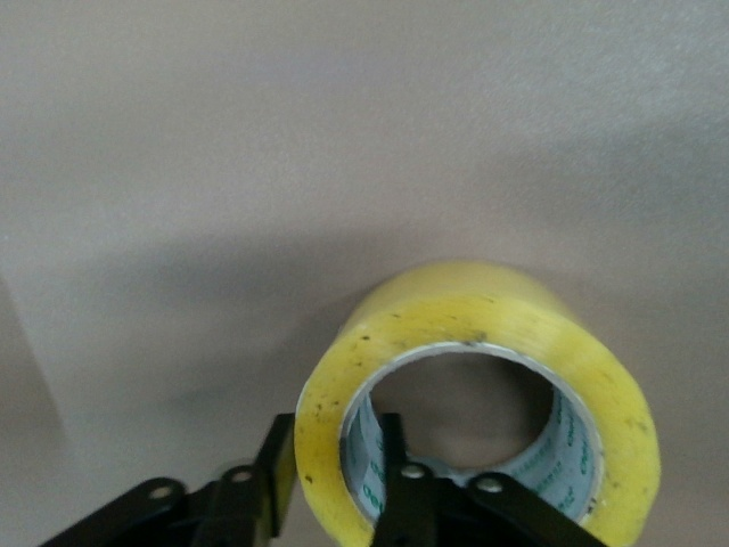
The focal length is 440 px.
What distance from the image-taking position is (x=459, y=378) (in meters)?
0.18

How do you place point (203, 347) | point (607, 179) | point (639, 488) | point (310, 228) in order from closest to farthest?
point (639, 488), point (607, 179), point (310, 228), point (203, 347)

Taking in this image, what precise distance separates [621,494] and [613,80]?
0.428ft

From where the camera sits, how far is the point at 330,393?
13.6cm

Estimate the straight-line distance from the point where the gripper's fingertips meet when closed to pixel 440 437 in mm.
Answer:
49

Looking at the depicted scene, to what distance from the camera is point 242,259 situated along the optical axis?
0.19 metres

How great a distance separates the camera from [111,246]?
199mm

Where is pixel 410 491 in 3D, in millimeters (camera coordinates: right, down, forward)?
(11, 53, 108)

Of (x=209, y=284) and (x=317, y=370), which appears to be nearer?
(x=317, y=370)

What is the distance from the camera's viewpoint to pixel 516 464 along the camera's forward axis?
180 mm

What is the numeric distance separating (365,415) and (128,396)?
4.82 inches

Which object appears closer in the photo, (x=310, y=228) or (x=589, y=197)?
(x=589, y=197)

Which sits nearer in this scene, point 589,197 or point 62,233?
point 589,197

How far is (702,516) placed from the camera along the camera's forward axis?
6.64 inches

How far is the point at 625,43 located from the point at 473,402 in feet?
0.46

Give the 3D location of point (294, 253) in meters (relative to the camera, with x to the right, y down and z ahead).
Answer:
(-0.030, -0.009, 0.181)

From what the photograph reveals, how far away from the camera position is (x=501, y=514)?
0.10 m

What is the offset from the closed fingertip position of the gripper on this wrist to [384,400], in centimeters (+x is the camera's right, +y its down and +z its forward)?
(1.8, -0.6, 2.5)

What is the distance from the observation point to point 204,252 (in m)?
0.19

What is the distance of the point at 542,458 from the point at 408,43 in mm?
163

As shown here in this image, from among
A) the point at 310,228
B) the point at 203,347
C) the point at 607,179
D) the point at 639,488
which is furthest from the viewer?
the point at 203,347

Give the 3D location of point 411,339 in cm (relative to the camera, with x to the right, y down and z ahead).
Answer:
(1.3, 1.8, 12.7)

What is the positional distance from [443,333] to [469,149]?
7.2 centimetres

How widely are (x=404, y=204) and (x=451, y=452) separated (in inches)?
4.23

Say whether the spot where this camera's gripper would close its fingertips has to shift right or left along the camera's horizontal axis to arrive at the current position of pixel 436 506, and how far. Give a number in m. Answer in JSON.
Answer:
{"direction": "right", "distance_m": 0.027}

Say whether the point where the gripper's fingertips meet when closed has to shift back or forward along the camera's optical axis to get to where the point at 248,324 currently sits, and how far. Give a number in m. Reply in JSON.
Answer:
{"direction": "forward", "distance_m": 0.029}

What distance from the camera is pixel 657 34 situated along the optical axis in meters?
0.14
